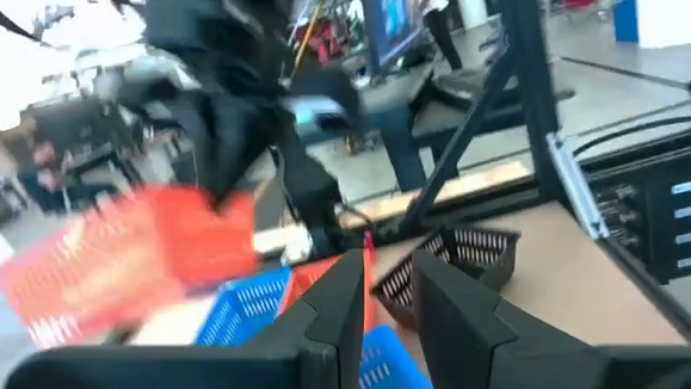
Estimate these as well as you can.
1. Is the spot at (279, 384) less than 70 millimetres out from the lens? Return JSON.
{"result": true}
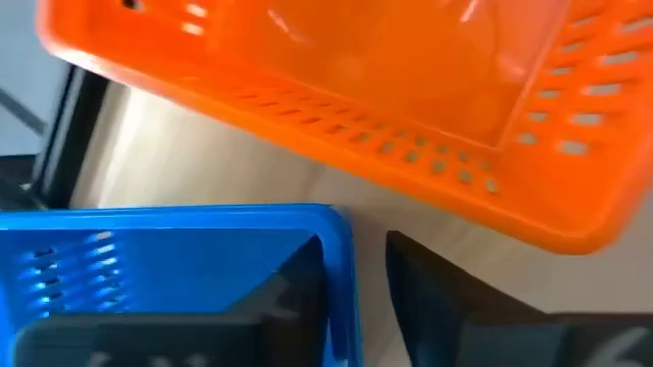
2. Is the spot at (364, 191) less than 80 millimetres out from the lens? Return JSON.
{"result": false}
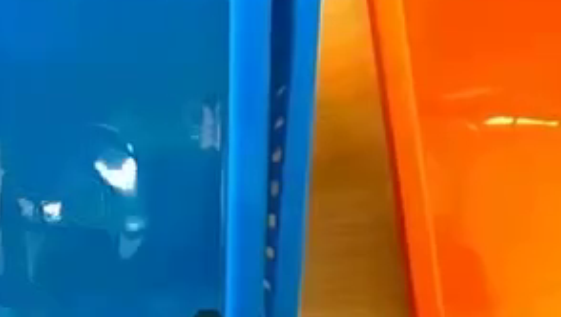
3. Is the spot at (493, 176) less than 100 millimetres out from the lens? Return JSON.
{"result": false}
